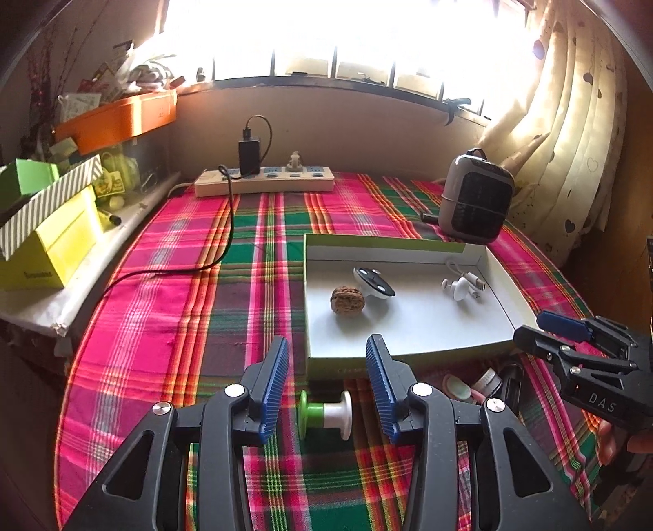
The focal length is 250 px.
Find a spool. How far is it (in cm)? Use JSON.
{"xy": [311, 413], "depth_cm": 13.7}
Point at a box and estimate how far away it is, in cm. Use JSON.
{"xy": [427, 331], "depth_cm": 22.1}
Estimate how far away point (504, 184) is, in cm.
28.8
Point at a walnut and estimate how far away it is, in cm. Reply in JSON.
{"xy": [347, 301], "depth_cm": 21.3}
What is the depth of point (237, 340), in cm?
19.8
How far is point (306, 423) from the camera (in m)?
0.129
